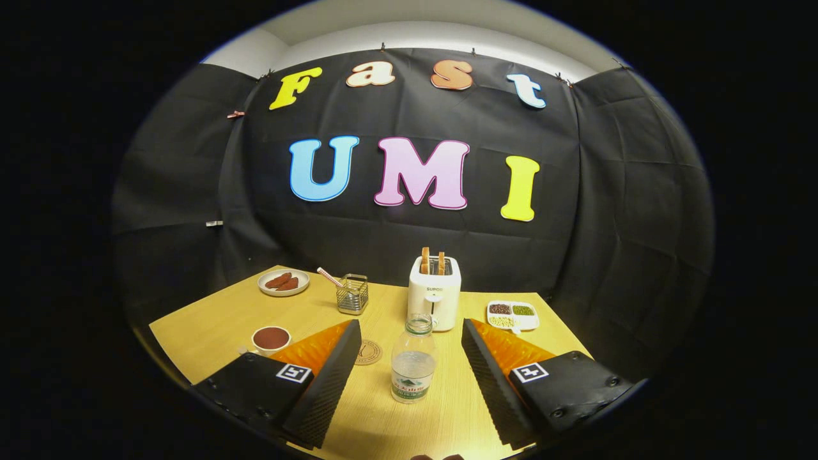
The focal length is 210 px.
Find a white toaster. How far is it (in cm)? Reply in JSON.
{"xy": [432, 288], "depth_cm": 43.8}
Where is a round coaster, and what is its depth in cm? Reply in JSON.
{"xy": [370, 352], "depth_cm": 35.9}
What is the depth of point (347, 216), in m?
0.789
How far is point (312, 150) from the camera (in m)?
0.739
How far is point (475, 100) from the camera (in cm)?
67.2
